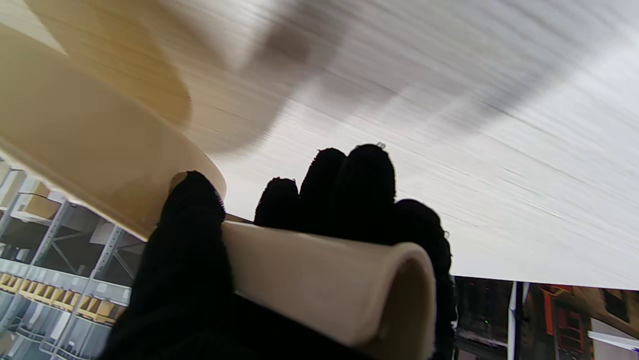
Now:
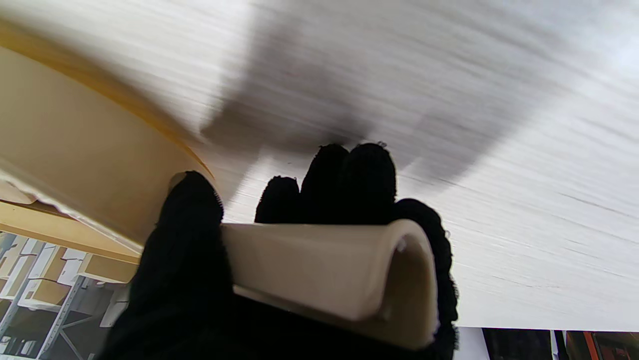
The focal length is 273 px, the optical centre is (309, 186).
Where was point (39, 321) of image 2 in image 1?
[32, 232]
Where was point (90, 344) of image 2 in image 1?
[80, 258]
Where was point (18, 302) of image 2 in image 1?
[10, 213]
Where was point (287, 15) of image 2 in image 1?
out of view
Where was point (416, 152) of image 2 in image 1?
[339, 43]
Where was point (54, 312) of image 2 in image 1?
[45, 225]
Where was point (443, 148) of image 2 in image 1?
[364, 39]
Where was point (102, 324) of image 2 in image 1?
[91, 240]
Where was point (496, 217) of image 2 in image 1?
[431, 136]
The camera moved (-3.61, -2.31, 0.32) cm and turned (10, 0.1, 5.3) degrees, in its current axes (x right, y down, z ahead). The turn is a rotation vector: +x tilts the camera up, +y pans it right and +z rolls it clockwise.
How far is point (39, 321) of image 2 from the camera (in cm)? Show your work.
Same point in image 1: (32, 232)
Lens distortion: small
With the camera's turn undone = (32, 232) rotated by (-10, -0.1, -5.3) degrees = (24, 311)
Parallax in x = 24 − 39 = -15 px
Pixels from centre = 24 − 309 = -285 px
Depth = (focal length × move right − pixels from centre × move ahead) / parallax = (273 × (-3.61) − (-285) × 0.32) / (-15) = (-985.53 − (-91.2)) / (-15) = -894.33 / (-15) = 59.6 cm
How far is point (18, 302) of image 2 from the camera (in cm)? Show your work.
Same point in image 1: (10, 213)
Lens distortion: too large to triangulate
Depth ≈ 59.3 cm
